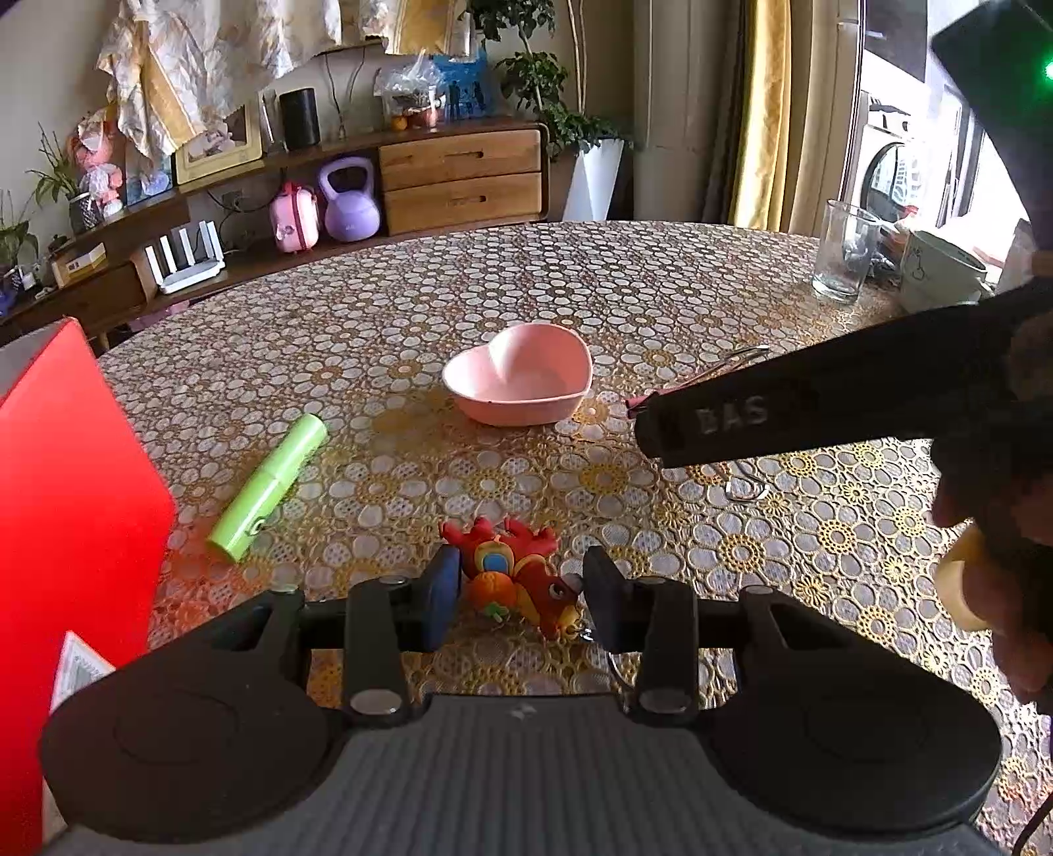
> To drag the green tube toward the centre of the photo, which way should it be pulled, right or left? Format: JSON
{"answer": "right"}
> Between the green tube and the image centre, which has the smaller pixel x-coordinate, the centre or the object? Format: JSON
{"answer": "the object"}
